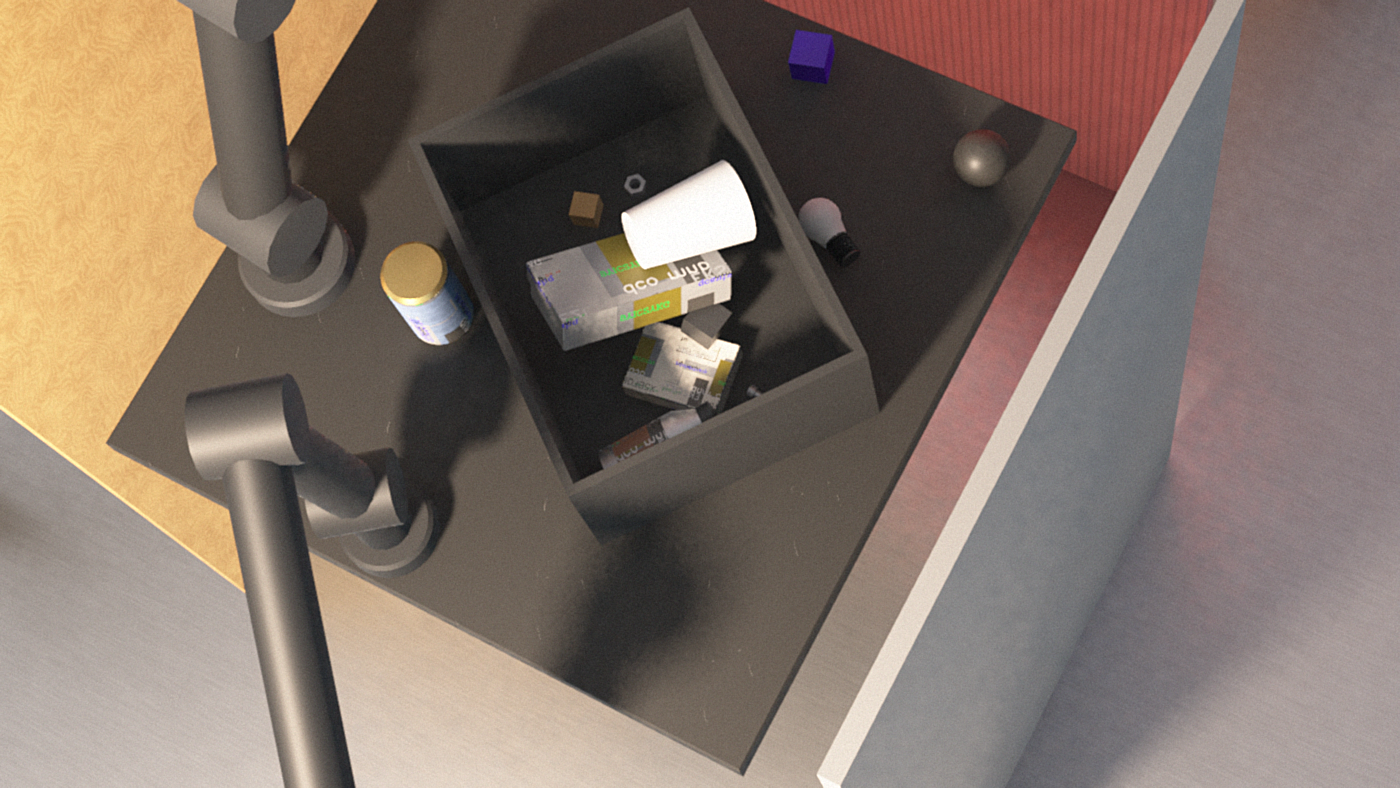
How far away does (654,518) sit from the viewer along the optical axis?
7.518ft

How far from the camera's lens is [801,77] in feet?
7.940

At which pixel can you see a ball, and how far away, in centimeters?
[982, 157], 231.2 centimeters

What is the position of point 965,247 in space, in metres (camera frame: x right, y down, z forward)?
(0.263, -0.145, 2.343)

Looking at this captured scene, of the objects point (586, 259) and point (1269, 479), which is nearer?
point (586, 259)

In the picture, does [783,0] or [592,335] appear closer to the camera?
[592,335]

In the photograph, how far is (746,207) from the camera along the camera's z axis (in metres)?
2.234

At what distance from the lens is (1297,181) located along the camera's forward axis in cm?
330.4

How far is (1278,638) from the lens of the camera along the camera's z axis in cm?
310.5

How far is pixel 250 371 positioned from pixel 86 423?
1.184 feet

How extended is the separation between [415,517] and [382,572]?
0.062 metres

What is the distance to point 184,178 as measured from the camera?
263.9 centimetres

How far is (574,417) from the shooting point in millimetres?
2339

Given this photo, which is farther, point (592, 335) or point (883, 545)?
point (883, 545)

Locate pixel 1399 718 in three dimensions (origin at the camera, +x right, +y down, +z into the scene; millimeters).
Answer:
(904, 419, 3050)

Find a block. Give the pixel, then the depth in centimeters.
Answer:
(586, 209), 238.2 centimeters

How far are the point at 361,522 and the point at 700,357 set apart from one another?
0.373m

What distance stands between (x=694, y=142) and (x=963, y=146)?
0.923 feet

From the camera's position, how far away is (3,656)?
3.344 meters
